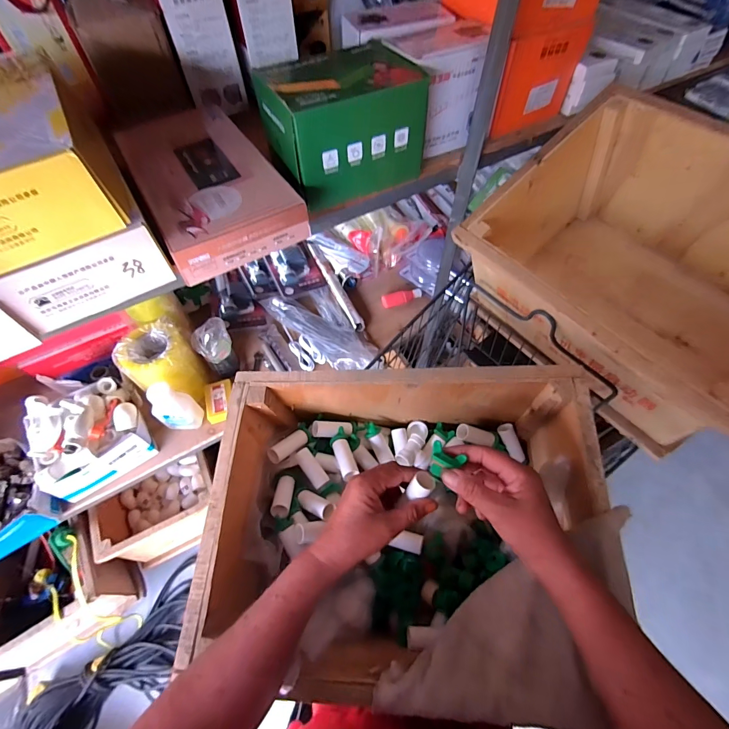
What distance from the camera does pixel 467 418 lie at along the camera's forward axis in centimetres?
55.8

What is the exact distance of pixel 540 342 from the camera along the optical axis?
65.4cm

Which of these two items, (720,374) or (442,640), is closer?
(442,640)

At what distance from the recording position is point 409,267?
1.16m

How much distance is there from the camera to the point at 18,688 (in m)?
1.12

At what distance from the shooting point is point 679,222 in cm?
62.0

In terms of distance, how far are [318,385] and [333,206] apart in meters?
0.30

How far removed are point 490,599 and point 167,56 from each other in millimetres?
927

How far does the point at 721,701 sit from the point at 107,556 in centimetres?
179.8

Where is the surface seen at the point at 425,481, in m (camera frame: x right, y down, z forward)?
(0.062, 0.119, 0.382)

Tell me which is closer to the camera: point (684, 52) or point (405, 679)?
point (405, 679)

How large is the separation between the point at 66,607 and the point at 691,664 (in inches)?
70.39

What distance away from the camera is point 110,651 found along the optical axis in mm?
1110

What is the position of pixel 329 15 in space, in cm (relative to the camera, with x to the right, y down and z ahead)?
(-7.7, -76.1, 81.8)

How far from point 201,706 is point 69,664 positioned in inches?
52.48

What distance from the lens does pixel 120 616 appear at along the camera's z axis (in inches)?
42.98

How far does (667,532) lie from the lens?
133.3 centimetres

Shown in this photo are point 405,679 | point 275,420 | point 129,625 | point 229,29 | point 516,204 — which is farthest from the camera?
point 129,625

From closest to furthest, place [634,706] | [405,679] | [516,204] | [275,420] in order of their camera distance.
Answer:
[634,706]
[405,679]
[275,420]
[516,204]

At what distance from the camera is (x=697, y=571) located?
1.28 meters

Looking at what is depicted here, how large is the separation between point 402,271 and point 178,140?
2.310 feet

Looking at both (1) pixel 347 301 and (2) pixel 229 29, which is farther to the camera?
(1) pixel 347 301

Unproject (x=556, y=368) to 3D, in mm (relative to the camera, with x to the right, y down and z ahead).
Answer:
(211, 5, 411)
